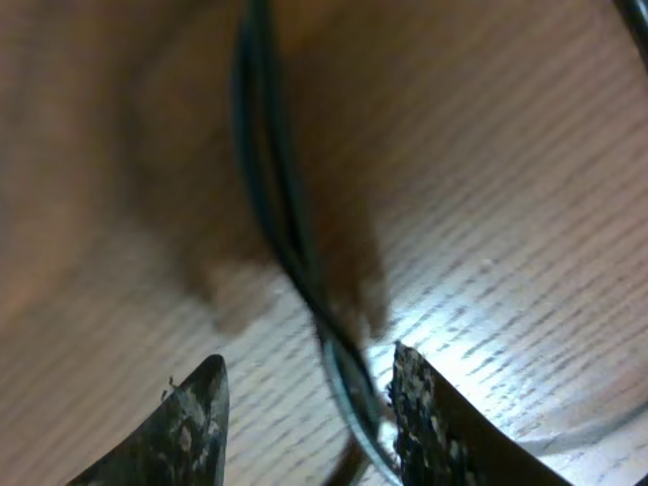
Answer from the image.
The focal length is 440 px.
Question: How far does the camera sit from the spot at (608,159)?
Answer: 9.6 centimeters

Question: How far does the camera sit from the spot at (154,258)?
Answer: 10.2 centimeters

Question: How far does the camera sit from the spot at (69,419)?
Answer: 11.7 centimeters

